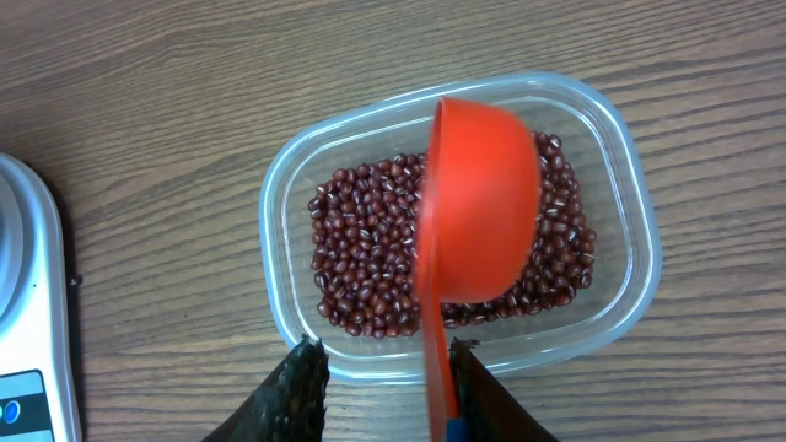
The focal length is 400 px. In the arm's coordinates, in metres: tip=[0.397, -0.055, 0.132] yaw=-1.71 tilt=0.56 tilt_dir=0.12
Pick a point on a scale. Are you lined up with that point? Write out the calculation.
Scale: pixel (39, 415)
Going straight down, the gripper lands at: (424, 314)
Gap right in the picture ~ -0.246 m
Gap up in the picture ~ -0.071 m
Picture right, in the arm's axes = (cos(yaw), sin(yaw)) = (cos(-1.71), sin(-1.71)) = (-0.139, -0.990)
Picture up, in the arm's axes = (-sin(yaw), cos(yaw)) = (0.990, -0.139)
Move = gap right * picture right + gap up * picture up = -0.246 * (-0.139, -0.990) + (-0.071) * (0.990, -0.139) = (-0.036, 0.253) m
Target = tip + move = (0.397, -0.055) + (-0.036, 0.253) = (0.361, 0.198) m
Distance to move = sqrt((-0.036)**2 + 0.253**2) = 0.256 m
Lined up (within 0.02 m)? 0.256 >= 0.02, so no
